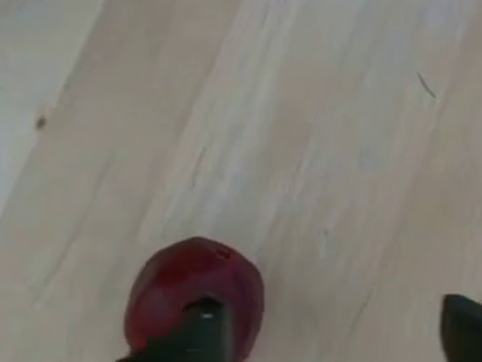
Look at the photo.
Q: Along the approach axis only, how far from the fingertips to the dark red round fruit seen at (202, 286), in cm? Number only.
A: 3
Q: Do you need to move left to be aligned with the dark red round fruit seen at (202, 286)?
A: yep
